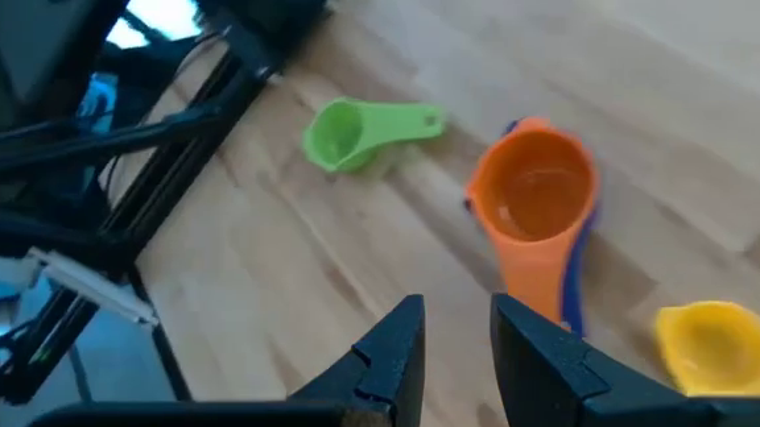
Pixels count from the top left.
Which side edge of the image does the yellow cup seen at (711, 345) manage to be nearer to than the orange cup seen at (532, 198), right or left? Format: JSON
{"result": "right"}

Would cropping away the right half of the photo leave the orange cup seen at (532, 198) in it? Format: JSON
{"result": "no"}

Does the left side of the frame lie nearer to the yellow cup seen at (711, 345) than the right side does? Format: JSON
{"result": "no"}

